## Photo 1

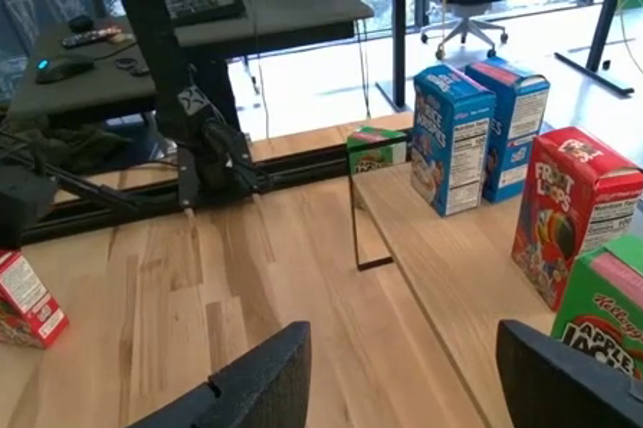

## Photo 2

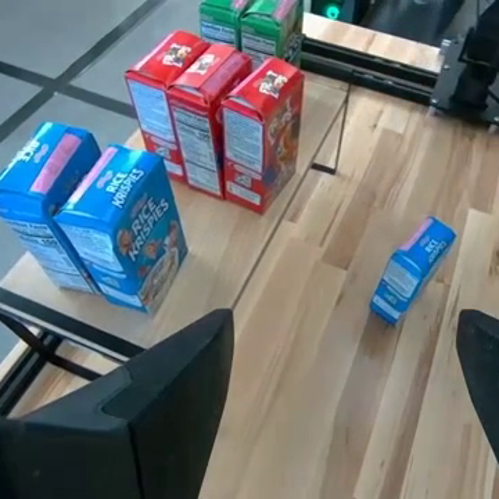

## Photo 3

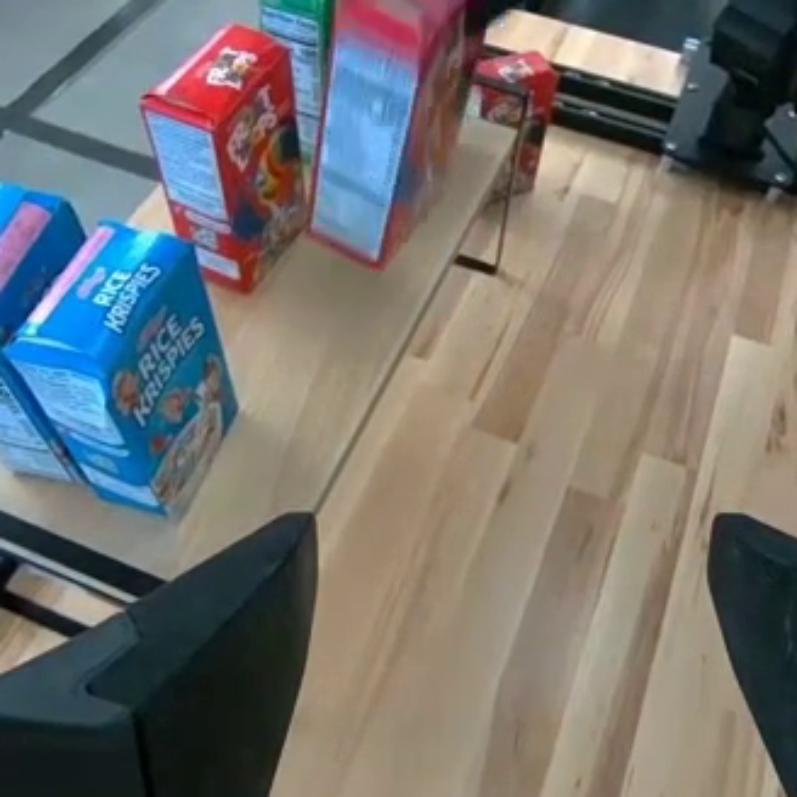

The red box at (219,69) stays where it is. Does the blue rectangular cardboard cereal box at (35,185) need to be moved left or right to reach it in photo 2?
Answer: right
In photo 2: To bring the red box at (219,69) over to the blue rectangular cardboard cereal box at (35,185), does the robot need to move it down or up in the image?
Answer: down
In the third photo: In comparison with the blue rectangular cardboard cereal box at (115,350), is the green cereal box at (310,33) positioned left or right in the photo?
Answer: right
